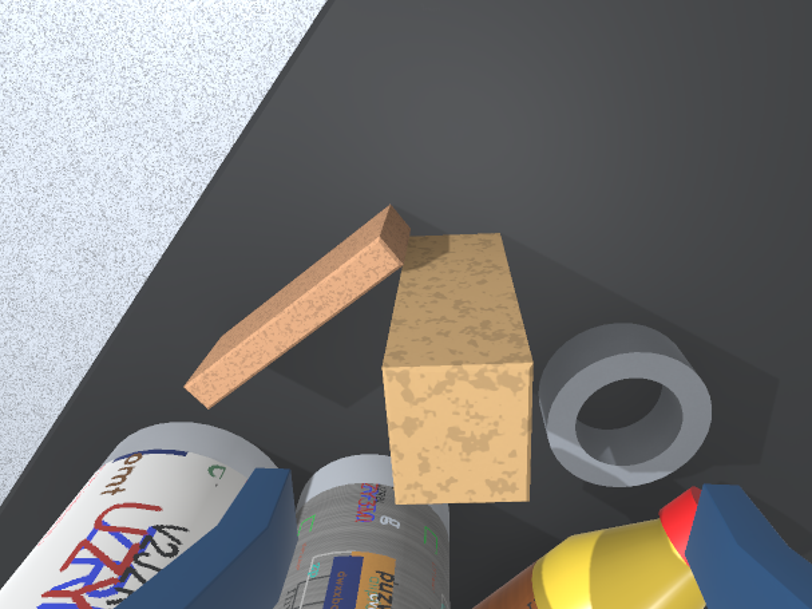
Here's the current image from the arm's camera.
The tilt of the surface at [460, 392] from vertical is 90 deg.
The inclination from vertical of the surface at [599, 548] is 7 deg.
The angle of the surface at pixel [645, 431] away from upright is 0 deg.
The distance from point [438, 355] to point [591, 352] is 81 mm.
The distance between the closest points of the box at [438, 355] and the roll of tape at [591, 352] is 20 mm.
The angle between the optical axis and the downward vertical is 24 deg.
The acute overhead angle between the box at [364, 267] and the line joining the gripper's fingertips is 39 deg.
